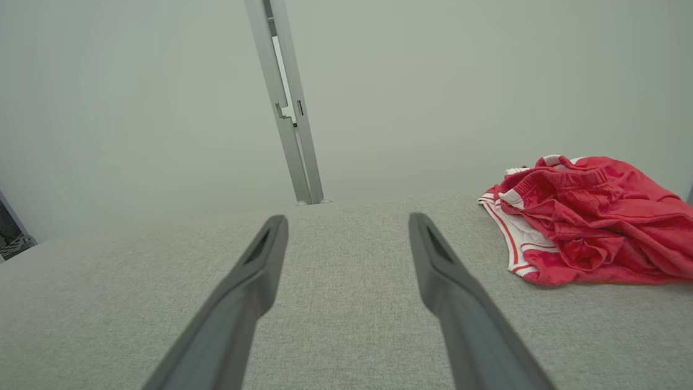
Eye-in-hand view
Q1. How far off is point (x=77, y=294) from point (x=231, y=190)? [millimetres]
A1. About 501 millimetres

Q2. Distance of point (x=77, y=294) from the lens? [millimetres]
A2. About 364 millimetres

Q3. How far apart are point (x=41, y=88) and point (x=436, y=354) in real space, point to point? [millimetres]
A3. About 1096 millimetres

